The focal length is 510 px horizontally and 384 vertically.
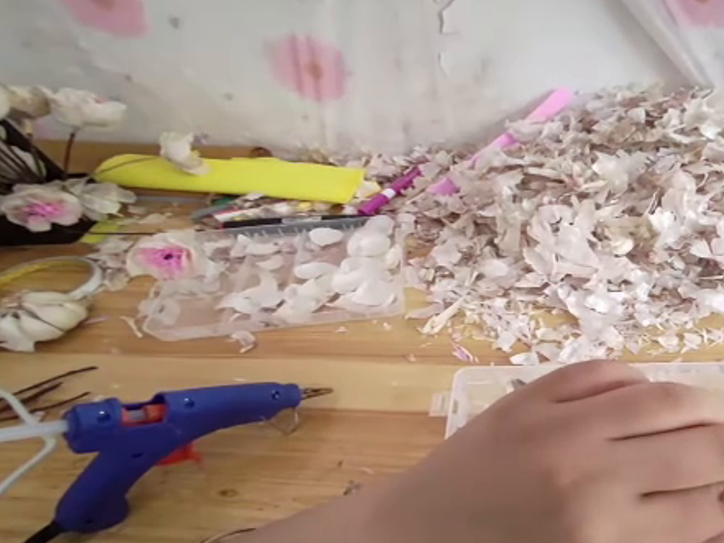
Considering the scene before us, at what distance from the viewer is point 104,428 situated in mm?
287

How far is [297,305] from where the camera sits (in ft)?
1.430

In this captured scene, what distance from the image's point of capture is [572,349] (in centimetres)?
32.0

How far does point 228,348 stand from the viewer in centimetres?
42.9

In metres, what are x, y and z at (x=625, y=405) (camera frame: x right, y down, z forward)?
(0.067, 0.047, 0.120)

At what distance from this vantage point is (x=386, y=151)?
1.979ft

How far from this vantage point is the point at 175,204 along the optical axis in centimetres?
63.5

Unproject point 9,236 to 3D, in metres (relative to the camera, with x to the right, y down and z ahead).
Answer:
(-0.339, -0.042, 0.705)

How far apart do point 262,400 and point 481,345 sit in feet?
0.462

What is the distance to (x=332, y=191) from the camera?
0.559 metres

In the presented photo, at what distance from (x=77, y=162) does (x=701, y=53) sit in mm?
650

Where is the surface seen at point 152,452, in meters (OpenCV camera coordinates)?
(-0.099, 0.123, 0.306)

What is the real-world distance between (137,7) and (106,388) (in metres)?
0.436

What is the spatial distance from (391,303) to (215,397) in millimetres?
149

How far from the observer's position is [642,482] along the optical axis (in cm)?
10.7

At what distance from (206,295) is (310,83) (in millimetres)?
296

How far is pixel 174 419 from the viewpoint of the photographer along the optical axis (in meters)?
0.299
